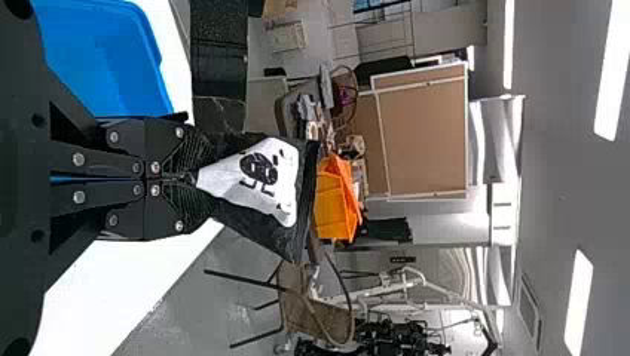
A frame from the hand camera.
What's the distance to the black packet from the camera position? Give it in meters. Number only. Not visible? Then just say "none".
0.17

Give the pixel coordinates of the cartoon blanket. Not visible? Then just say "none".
none

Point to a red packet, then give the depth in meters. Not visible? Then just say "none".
none

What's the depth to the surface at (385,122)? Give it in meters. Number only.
3.36

